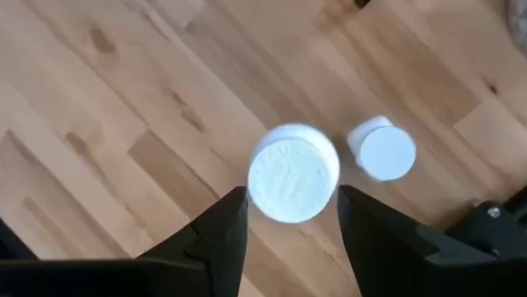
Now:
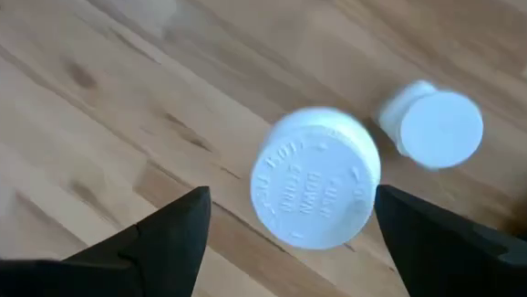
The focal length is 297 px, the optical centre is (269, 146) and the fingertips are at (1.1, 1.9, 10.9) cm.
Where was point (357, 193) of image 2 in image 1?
[321, 186]
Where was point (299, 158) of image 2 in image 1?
[285, 158]
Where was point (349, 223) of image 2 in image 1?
[312, 206]
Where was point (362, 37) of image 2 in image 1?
[347, 69]
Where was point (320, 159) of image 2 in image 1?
[299, 160]
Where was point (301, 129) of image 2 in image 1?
[290, 138]
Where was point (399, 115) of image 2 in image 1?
[361, 138]
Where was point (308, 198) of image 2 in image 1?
[287, 185]
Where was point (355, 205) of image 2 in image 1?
[317, 194]
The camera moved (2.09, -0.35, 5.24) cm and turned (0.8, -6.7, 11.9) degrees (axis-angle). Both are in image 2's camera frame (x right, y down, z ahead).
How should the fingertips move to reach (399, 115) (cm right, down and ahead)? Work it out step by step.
Match in image 1: (361, 138)
Lens distortion: small
Without the rotation = (361, 138) rotated by (-0.8, 6.7, -11.9) degrees = (397, 119)
Parallax in y = 119 - 115 = 4 px, too small to triangulate
Depth by eye ≈ 16.3 cm
Right of the camera = (x - centre x) * depth / focal length = (399 - 269) * 16.3 / 297 = 7.1 cm
Down from the camera = (y - centre y) * depth / focal length = (115 - 146) * 16.3 / 297 = -1.7 cm
From the fingertips = (right, down, depth) - fingertips = (7.1, -1.7, 16.3) - (1.1, 1.9, 10.9) = (6.0, -3.6, 5.4) cm
Between the fingers? no
